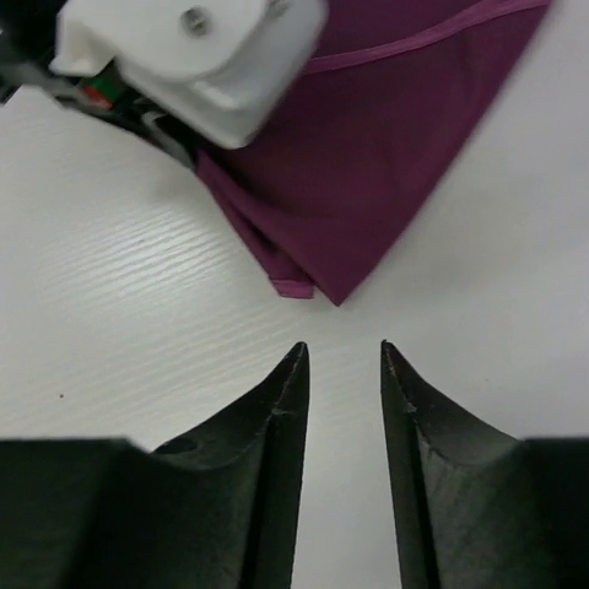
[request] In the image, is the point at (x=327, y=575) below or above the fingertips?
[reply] Below
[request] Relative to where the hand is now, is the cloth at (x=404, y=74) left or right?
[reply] Right
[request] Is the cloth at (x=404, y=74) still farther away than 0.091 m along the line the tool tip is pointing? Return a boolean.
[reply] True
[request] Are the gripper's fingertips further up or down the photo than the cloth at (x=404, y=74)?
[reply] Down
